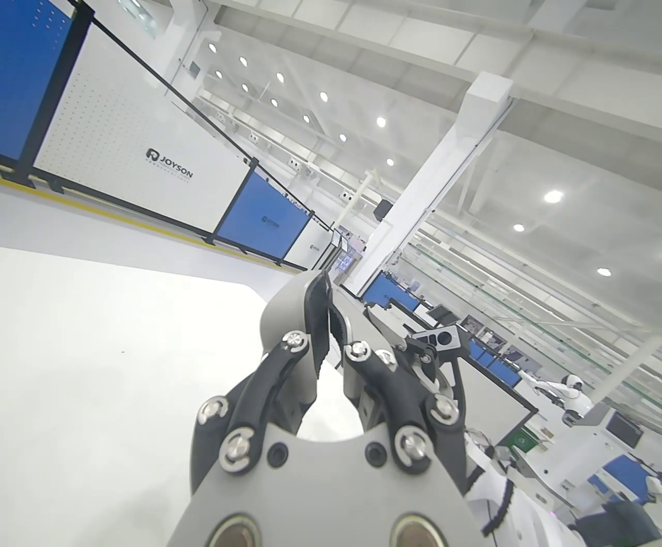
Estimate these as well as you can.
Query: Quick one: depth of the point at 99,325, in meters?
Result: 0.312 m
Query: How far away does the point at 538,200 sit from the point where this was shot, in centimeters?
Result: 307.9 cm
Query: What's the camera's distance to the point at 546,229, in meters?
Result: 3.357 m
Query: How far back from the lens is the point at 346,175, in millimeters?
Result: 5003 mm
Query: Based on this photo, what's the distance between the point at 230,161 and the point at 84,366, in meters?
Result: 2.489 m
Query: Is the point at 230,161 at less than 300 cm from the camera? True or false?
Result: true
